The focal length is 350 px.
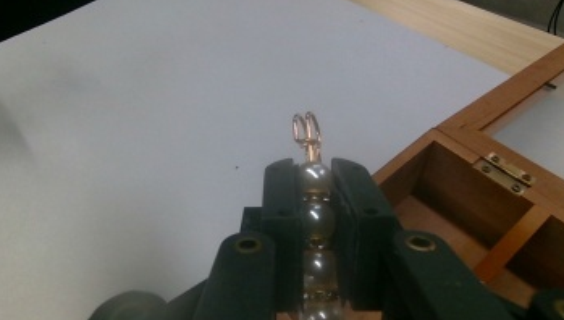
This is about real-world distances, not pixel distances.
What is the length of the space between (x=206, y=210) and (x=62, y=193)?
4.89 inches

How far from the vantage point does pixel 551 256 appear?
16.8 centimetres

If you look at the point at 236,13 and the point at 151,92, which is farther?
the point at 236,13

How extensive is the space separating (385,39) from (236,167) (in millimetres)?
191

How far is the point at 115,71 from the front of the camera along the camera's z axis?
0.37 m

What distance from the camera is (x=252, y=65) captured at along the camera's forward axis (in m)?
0.34

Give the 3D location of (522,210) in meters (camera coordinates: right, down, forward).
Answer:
(0.117, 0.025, 0.169)

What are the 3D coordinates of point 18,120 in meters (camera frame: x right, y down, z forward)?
(-0.256, -0.038, 0.339)

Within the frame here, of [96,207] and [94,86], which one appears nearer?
[96,207]

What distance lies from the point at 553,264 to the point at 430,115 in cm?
13.3

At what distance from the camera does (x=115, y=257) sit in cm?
23.3

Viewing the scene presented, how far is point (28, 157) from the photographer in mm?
305

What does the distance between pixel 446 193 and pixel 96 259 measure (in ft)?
0.75

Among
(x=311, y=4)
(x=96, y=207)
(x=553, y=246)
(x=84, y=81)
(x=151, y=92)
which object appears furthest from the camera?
(x=311, y=4)

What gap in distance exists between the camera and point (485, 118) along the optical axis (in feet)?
0.67

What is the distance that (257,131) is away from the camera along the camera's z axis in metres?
0.29

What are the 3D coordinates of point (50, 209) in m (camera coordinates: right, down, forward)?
(-0.177, 0.038, 0.266)

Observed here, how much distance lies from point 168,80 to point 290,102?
129 mm

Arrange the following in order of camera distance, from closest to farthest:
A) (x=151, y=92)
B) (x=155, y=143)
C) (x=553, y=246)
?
(x=553, y=246), (x=155, y=143), (x=151, y=92)

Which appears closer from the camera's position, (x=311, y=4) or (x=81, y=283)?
(x=81, y=283)

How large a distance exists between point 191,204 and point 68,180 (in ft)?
0.37

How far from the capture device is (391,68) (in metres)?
0.31

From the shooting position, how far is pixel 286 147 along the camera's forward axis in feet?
0.89
